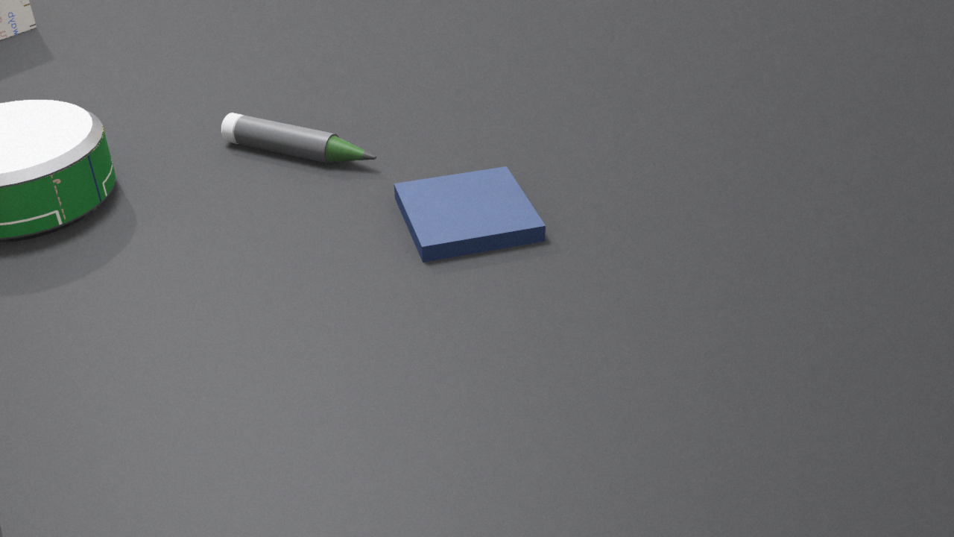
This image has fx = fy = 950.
Query: What's the distance from my viewpoint to the tile at column 467, row 213? Answer in millimetres. Number only.
Result: 434
Query: Determine whether the marker at column 290, row 139 is located at a distance greater than 200 millimeters from the camera. Yes or no?
Result: Yes.
Query: Which is closer to where the photo was taken from, the spot at column 520, row 158 or the spot at column 12, row 30?
Result: spot at column 520, row 158
Query: Depth of the spot at column 447, row 180 from the viewer? Answer in millimetres. Number only.
Result: 459
Query: what is distance of the spot at column 75, row 115 to the camera
Answer in millimetres. Number only.
Result: 461
Query: Tell me how far into the scene the spot at column 326, row 152 sits, measured from the camera. Answer in millimetres. Number only.
Result: 482
Query: How far is the tile at column 467, row 213 from the marker at column 290, row 139? Answer in millimetres. Number only.
Result: 114
